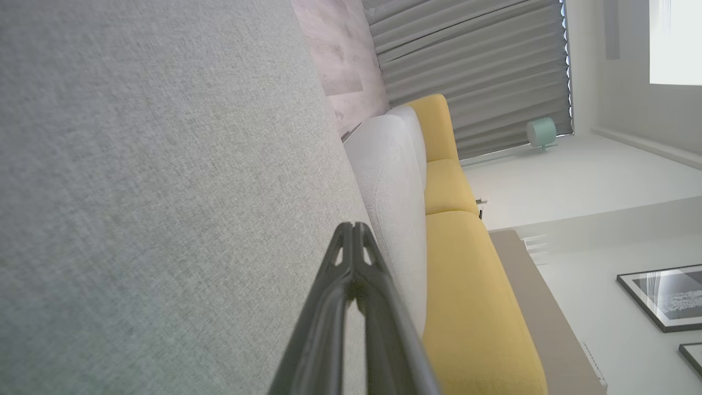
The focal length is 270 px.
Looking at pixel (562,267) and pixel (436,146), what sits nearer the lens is pixel (562,267).
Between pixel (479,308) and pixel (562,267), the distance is 3.9 ft.
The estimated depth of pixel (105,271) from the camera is 0.3 ft.
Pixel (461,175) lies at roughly 7.3 ft from the camera.
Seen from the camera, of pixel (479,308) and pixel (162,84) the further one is pixel (479,308).
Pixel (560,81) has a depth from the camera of 9.6 ft.
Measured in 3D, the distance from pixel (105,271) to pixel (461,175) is 7.8 ft.
